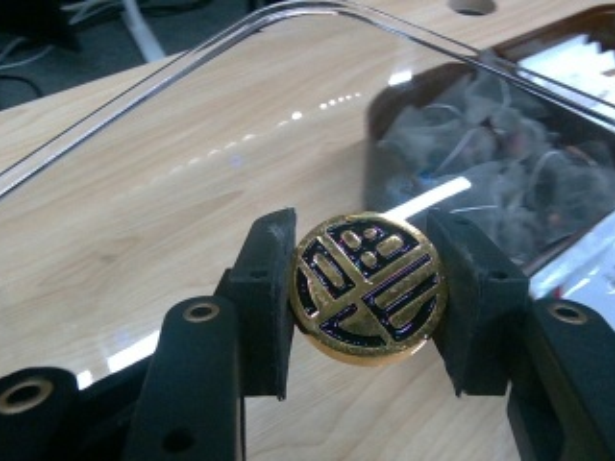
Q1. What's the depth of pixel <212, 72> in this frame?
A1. 14.9 in

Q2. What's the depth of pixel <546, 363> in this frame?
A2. 2.4 in

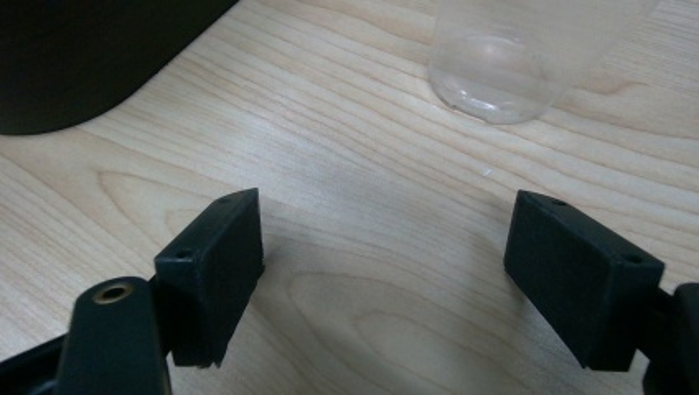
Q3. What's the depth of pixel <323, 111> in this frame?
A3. 5.2 in

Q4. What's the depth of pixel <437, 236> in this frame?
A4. 4.2 in

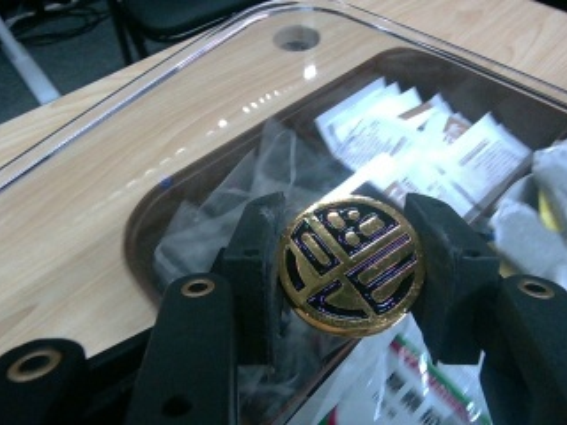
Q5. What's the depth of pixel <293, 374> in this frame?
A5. 6.6 in

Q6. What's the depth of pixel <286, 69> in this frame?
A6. 14.8 in

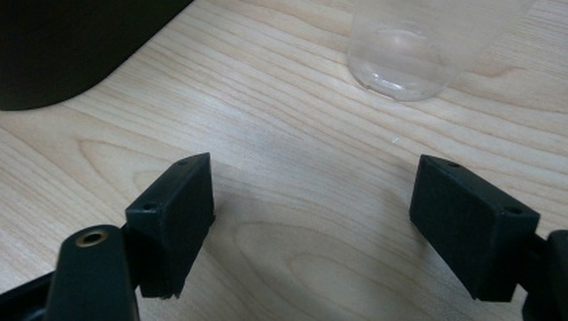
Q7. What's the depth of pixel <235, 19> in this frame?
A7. 6.1 in

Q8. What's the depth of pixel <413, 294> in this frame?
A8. 3.6 in

